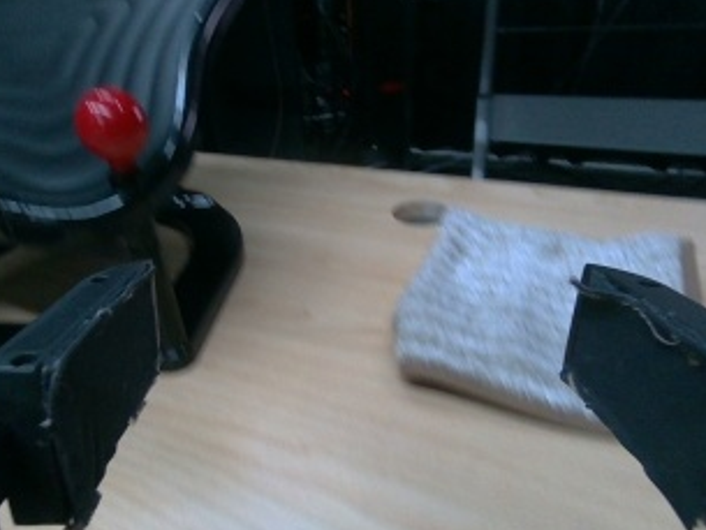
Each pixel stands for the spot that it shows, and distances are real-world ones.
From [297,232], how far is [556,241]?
197 mm

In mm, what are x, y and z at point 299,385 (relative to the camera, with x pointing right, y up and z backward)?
(-29, -65, -268)

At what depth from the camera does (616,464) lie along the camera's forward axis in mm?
224

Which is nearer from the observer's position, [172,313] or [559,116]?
[172,313]

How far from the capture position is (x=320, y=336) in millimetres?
303

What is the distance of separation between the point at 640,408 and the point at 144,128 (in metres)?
0.212

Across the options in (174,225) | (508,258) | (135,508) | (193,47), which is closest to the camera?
(135,508)

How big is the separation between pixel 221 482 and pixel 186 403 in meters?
0.055

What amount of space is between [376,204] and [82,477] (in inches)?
16.09

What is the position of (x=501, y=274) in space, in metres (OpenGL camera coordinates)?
(0.088, -0.006, -0.309)

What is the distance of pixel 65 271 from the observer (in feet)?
1.249

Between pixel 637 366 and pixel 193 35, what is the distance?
28.5cm

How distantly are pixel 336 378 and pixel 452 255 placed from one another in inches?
4.31

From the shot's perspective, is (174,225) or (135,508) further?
(174,225)

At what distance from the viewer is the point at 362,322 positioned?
314 millimetres

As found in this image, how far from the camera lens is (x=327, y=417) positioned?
0.249m

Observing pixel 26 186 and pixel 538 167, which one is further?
pixel 538 167

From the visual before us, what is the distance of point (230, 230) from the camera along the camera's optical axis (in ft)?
1.306

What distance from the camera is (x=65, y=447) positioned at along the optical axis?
6.1 cm

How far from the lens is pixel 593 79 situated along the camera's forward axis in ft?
5.526

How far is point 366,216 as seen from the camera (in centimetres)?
44.0

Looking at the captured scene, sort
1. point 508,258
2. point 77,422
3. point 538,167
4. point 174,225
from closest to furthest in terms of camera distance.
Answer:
1. point 77,422
2. point 508,258
3. point 174,225
4. point 538,167

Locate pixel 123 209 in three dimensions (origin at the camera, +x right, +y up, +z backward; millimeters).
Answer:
(-107, 26, -226)
